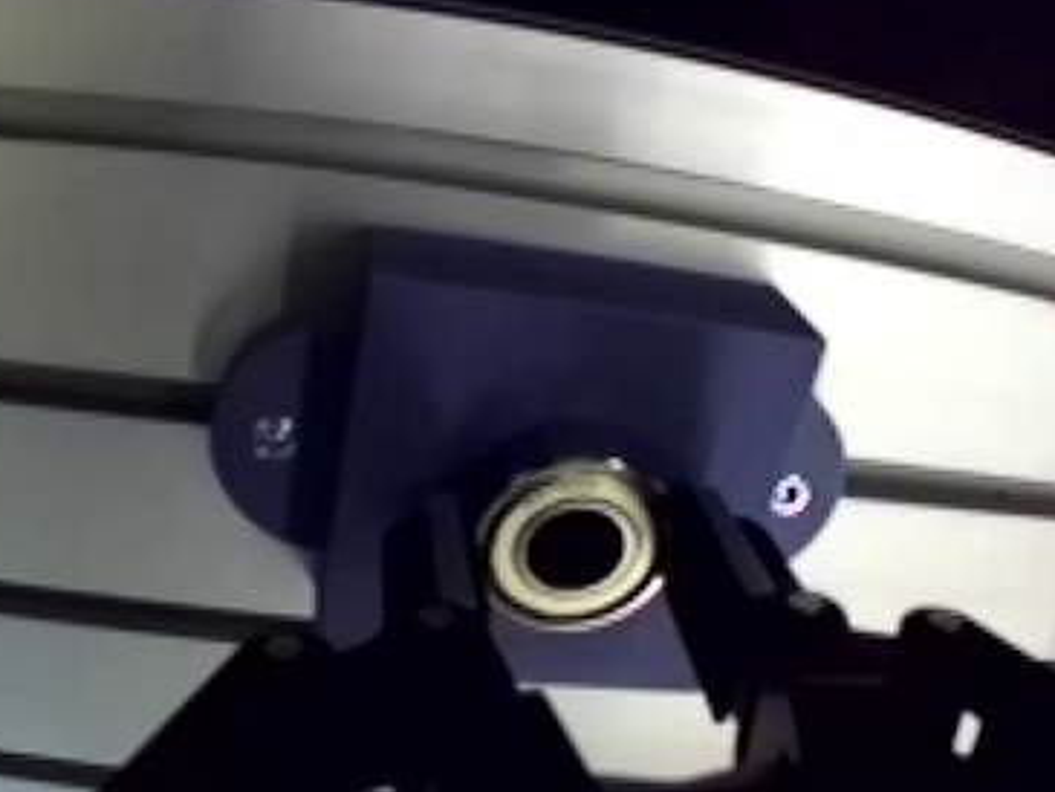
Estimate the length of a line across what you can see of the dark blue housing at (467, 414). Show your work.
Actual size ≈ 10.4 cm
Opposite edges: (216, 468), (818, 341)
Size in the image = √((818 - 216)² + (468 - 341)²) = 615 px
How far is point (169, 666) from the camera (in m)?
0.227
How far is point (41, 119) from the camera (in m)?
0.178
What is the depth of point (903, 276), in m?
0.190
